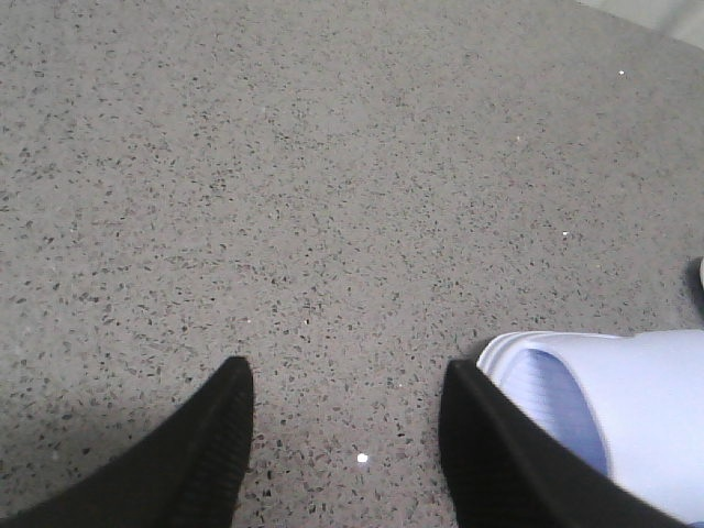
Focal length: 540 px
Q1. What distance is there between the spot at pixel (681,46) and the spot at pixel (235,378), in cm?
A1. 66.5 cm

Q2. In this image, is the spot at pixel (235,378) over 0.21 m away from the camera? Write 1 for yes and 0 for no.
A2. 0

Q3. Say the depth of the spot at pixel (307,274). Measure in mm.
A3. 261 mm

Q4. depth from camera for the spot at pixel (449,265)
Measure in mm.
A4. 298 mm

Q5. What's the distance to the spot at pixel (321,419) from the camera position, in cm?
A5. 22.5 cm

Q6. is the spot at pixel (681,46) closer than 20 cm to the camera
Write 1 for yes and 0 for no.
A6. 0

